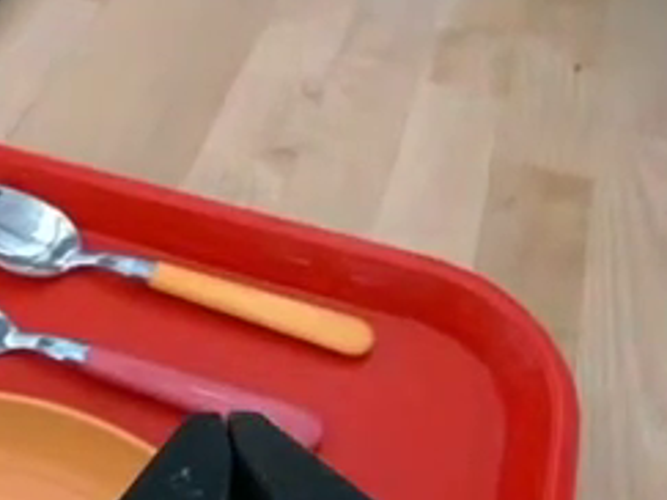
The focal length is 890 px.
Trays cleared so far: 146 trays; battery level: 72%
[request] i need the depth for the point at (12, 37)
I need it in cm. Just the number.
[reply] 49.8
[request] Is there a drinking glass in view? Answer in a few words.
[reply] No, there isn't.
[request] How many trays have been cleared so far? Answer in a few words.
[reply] 146 trays
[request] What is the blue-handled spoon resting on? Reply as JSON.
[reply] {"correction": "the spoon's handle is orange, not blue", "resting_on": "red tray"}
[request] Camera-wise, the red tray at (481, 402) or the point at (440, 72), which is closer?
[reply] red tray at (481, 402)
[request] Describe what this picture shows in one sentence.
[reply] A red tray on a light wooden surface holds a metal spoon with an orange handle, another utensil with a pink handle, and part of an orange dish, with dark gripper tips at the bottom edge.
